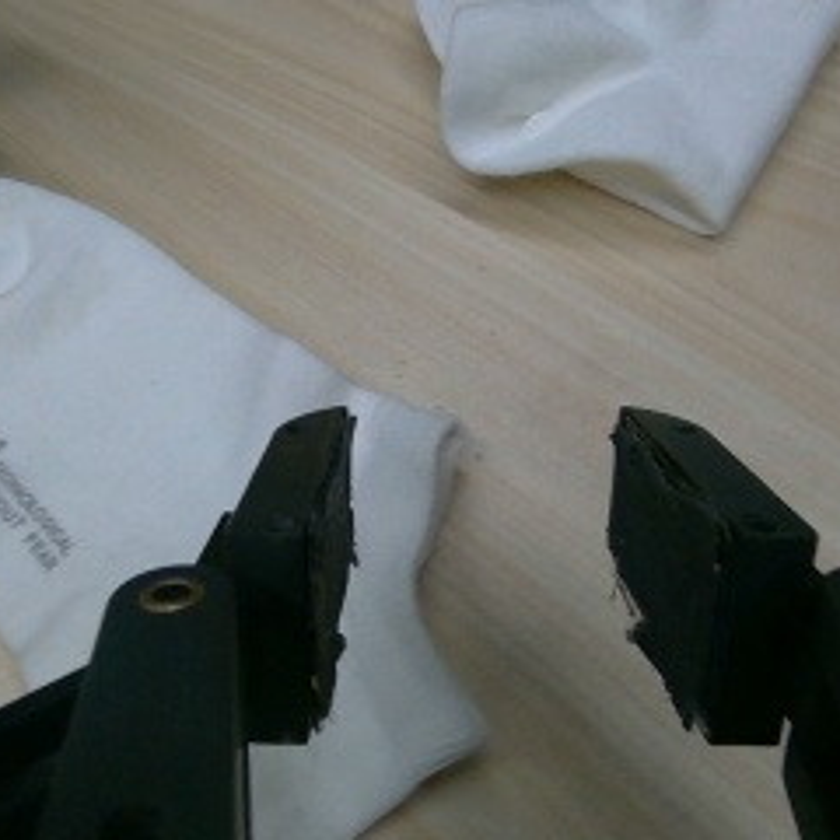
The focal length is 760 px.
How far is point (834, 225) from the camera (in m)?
0.170
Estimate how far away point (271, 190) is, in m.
0.193
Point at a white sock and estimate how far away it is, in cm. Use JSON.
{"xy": [635, 96], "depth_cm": 17.3}
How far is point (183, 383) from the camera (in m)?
0.162
